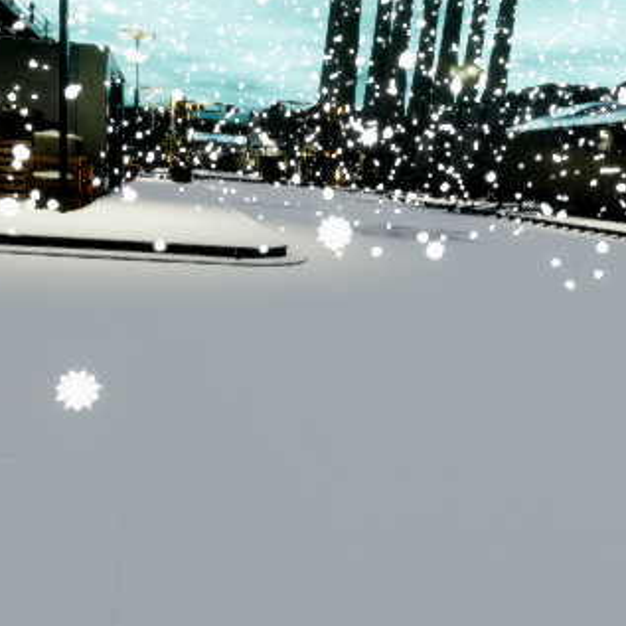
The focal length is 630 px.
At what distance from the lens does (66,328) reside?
562cm

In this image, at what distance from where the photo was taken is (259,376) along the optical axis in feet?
16.0

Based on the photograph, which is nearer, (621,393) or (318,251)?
(621,393)

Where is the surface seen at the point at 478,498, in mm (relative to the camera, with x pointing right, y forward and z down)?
(834, 3324, 957)

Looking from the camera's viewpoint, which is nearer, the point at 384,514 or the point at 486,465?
the point at 384,514

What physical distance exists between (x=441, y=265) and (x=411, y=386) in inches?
318

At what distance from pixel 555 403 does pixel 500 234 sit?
1895 centimetres

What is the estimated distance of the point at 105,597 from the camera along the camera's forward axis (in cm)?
221

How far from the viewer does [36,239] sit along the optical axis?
9943 mm

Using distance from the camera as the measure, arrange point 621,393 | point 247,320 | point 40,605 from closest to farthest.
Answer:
point 40,605
point 621,393
point 247,320

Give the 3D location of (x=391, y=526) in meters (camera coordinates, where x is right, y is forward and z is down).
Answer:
(0.35, 2.95, 0.99)

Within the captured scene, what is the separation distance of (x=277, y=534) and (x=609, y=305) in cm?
847

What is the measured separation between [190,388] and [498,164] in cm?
3346

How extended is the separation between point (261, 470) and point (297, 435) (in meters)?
0.54

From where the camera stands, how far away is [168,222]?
14155 mm

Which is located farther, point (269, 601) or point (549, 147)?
point (549, 147)

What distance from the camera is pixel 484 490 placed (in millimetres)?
3418

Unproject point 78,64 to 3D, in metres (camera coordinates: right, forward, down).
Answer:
(-7.91, 20.60, -8.30)

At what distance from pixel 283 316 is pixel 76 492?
426cm

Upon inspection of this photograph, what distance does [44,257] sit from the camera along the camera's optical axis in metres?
9.46

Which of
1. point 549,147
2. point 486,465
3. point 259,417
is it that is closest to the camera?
point 486,465

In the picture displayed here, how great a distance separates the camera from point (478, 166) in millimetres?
34863

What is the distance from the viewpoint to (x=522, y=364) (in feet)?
19.8
